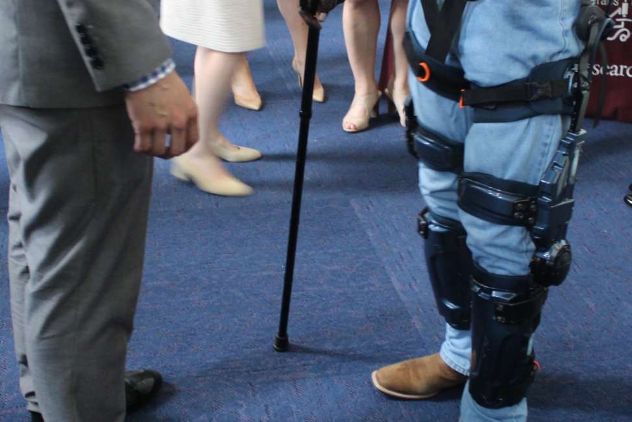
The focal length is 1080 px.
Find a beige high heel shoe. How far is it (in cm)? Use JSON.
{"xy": [207, 182], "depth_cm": 361.0}
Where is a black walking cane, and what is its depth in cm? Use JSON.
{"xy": [298, 184], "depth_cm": 257.9}
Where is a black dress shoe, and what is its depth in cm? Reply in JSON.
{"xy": [141, 386], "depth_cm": 263.7}
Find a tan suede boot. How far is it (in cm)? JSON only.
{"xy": [416, 378], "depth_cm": 266.2}
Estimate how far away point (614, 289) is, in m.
3.08
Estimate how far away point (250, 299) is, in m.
3.03
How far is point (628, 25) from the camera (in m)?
4.03
